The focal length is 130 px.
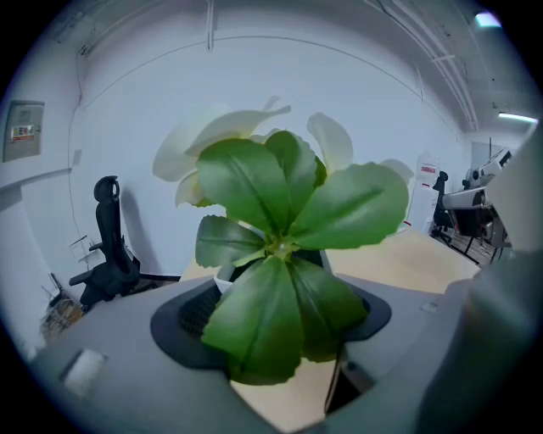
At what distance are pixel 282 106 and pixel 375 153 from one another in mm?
903

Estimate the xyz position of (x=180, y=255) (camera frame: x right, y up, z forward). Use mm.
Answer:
(-832, -357, 974)

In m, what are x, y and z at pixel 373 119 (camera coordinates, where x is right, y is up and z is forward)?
(0.887, 0.859, 0.802)

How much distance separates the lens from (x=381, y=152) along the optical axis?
921 mm

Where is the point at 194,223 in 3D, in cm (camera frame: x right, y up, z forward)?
(-60.5, -5.9, 89.6)

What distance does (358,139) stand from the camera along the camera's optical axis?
852 mm

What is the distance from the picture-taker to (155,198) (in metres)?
0.770

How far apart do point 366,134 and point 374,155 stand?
0.209 meters

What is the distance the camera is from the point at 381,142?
889mm

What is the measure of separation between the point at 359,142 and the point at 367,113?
0.308 m

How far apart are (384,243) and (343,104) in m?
1.037

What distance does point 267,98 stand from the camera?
2.167 ft

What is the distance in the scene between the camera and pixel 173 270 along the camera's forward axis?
1021mm

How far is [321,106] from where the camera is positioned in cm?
73.1

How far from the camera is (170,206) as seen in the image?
2.672 feet

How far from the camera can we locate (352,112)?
767 millimetres
